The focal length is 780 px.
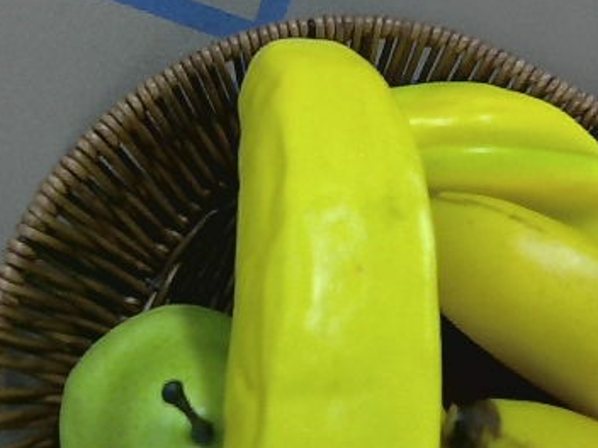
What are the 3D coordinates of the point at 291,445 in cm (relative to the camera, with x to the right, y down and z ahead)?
(-0.1, 3.5, 12.7)

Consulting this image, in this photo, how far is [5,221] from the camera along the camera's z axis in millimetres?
270

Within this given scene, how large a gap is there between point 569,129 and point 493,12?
0.102m

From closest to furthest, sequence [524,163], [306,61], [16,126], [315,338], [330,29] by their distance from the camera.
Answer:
[315,338] < [306,61] < [524,163] < [330,29] < [16,126]

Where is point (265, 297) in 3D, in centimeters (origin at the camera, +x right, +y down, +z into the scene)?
(-0.6, 1.2, 13.3)

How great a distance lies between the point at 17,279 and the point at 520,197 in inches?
5.49

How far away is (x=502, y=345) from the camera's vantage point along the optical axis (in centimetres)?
17.8

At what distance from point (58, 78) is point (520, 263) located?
182 mm

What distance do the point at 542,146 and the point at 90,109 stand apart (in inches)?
6.17

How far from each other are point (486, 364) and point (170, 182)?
4.24 inches

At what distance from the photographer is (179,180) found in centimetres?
24.9

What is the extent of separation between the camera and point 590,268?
0.564 feet

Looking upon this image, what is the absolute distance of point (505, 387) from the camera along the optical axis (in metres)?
0.215

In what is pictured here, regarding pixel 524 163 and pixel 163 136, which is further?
pixel 163 136

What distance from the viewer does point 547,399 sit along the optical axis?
191 mm

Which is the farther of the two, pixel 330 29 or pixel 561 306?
pixel 330 29

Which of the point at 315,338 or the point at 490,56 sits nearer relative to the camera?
the point at 315,338

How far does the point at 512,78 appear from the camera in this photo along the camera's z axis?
24.4 centimetres

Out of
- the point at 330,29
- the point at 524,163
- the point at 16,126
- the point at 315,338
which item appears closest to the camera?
the point at 315,338

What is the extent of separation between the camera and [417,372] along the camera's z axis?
13.4cm

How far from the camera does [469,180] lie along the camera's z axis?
19.7 centimetres

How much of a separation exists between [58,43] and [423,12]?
0.453ft

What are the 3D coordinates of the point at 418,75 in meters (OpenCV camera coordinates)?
(0.037, -0.046, 0.245)
